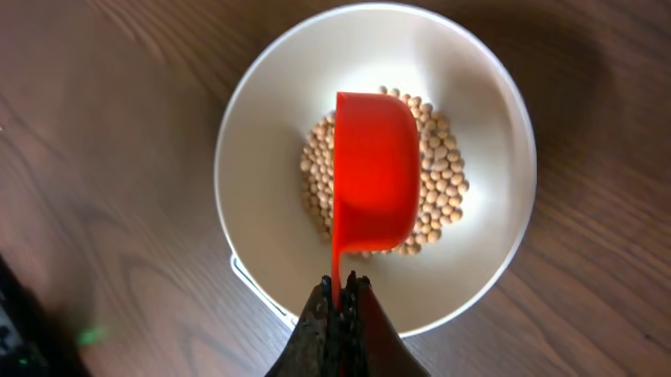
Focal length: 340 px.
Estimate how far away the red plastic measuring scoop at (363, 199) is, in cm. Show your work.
Physical size: about 2.4 cm
Edge pixels: (333, 199), (416, 201)
Apparent size = sqrt((416 - 333)^2 + (201 - 199)^2) = 83 px
Distance = focal length * physical size / apparent size = 340 * 2.4 / 83 = 9.8 cm
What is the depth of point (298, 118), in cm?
23.2
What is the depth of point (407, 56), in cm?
18.9
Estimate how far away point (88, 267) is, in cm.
41.3
